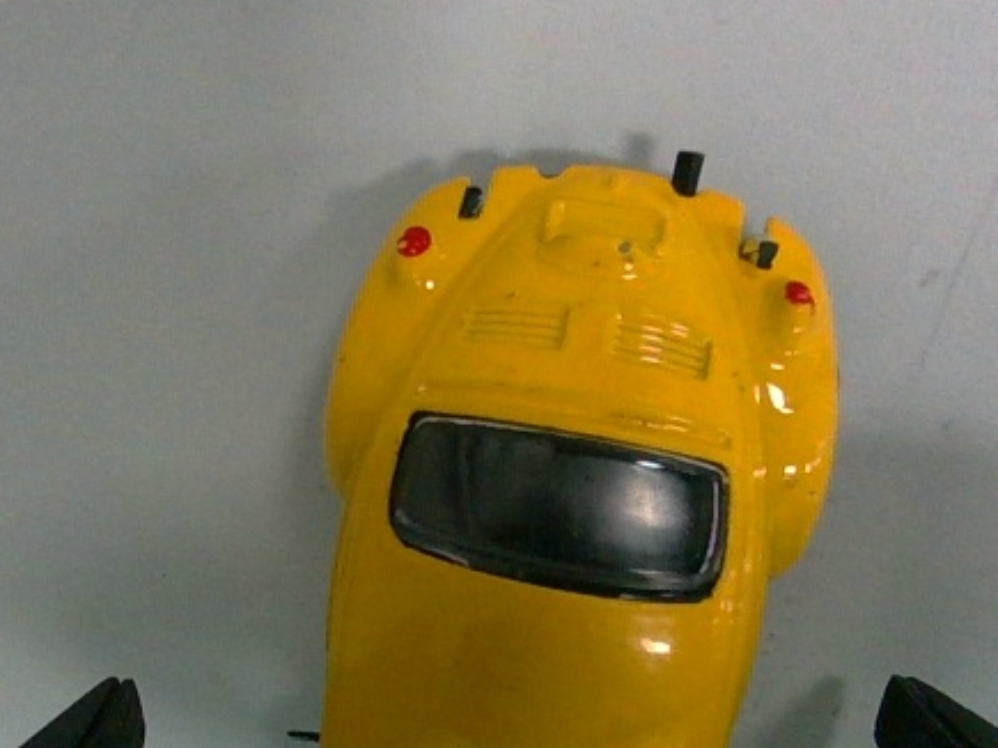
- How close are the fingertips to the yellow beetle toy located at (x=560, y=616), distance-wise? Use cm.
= 2.9
